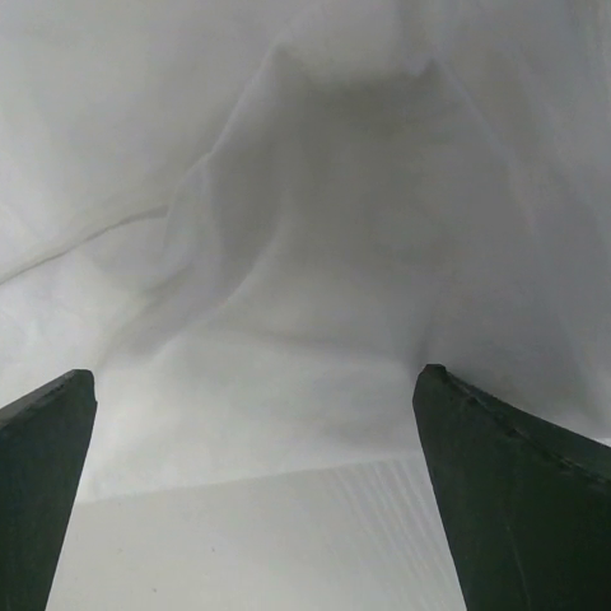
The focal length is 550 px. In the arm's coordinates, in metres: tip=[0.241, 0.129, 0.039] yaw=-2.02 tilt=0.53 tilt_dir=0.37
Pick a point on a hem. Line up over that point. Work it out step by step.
Hem: at (317, 467)
Spot straight below the gripper: (280, 329)
Offset right in the image ≈ 0.015 m
Offset up in the image ≈ -0.054 m
Image right, in the arm's axes = (cos(yaw), sin(yaw)) = (cos(-2.02), sin(-2.02)) = (-0.434, -0.901)
Image up, in the arm's axes = (-sin(yaw), cos(yaw)) = (0.901, -0.434)
Move = offset right × image right + offset up × image up = 0.015 × (-0.434, -0.901) + (-0.054) × (0.901, -0.434) = (-0.055, 0.010) m
Goal = tip + move = (0.241, 0.129) + (-0.055, 0.010) = (0.186, 0.139) m
Distance to move = √((-0.055)² + 0.010²) = 0.056 m
Lined up before the move (within 0.02 m)? 0.056 ≥ 0.02, so no
